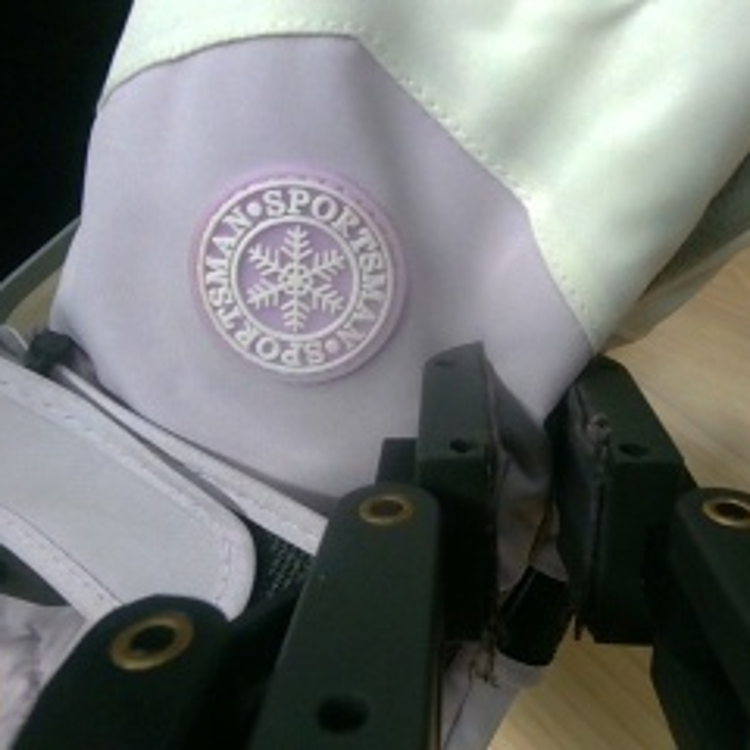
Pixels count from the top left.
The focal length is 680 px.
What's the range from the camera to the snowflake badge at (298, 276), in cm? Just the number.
9.6
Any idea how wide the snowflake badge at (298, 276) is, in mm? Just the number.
28
